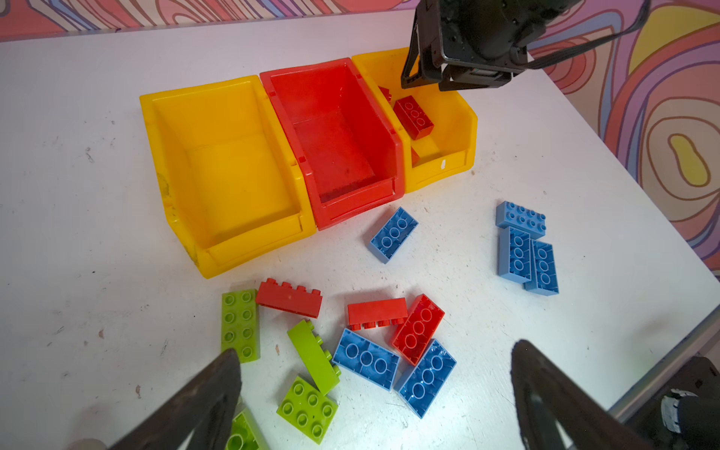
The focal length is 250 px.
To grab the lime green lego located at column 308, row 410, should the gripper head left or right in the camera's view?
left
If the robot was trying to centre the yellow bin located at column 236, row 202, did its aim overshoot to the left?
no
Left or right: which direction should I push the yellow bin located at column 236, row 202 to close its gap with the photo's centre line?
right
